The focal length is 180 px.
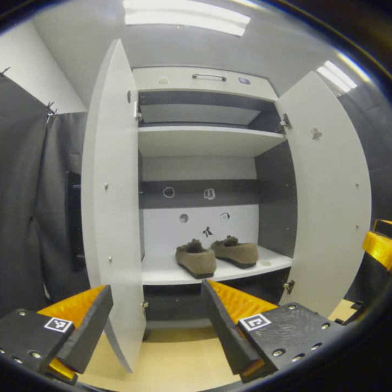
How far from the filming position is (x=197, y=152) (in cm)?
70.9

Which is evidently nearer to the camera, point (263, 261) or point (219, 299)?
point (219, 299)

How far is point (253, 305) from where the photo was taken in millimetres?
98

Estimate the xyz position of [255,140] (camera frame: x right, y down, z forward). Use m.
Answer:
(0.223, -0.220, 0.570)

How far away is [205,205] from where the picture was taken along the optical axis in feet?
2.49

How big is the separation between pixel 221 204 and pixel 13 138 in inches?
48.82

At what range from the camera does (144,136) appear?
0.51m

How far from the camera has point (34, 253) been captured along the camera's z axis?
69.1cm

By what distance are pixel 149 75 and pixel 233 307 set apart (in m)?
0.71

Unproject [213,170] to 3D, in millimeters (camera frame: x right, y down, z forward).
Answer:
(80, -127, 771)

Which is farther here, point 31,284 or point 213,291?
point 31,284

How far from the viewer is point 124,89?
0.28 metres

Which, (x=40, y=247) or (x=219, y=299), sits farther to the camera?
(x=40, y=247)

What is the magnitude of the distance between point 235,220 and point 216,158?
0.33 metres

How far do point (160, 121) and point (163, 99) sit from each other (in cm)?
18.6

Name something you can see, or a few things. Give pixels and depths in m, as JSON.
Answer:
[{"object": "tall white wooden shoe cabinet", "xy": [205, 141], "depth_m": 0.591}]

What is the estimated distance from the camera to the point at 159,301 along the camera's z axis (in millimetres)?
552

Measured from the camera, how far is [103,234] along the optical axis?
6.66 inches
